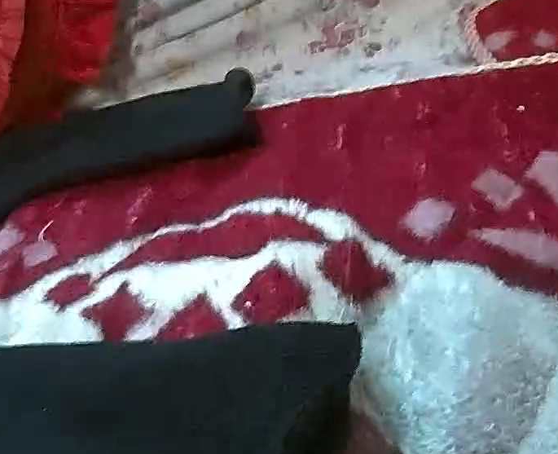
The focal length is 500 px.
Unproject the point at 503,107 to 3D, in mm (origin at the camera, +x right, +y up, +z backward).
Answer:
(100, 59, -210)

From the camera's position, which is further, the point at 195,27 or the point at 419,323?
the point at 195,27

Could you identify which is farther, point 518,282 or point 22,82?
point 22,82

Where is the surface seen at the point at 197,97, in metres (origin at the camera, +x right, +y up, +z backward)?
(-0.041, 0.069, -0.255)

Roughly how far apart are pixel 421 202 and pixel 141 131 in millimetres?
141

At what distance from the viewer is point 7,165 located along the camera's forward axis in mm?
258

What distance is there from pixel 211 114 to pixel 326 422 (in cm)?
16.3

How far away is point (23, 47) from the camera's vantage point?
0.33 metres

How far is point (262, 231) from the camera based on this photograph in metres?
0.18

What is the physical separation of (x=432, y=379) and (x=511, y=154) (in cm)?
10.7

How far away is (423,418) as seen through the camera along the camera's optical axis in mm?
122

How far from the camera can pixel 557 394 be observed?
117mm

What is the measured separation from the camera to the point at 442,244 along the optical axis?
161mm

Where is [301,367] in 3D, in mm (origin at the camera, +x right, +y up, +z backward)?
(6, -37, -130)

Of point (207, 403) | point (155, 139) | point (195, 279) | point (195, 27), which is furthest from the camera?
point (195, 27)

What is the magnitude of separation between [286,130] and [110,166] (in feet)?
0.27

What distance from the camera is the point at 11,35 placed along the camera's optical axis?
32.0 centimetres

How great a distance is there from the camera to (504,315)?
137 mm

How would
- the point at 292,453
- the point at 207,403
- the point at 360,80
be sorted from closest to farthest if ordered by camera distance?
the point at 292,453 → the point at 207,403 → the point at 360,80

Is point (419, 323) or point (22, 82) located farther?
point (22, 82)

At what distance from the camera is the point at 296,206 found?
18.5cm

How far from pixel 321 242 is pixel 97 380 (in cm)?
8.4
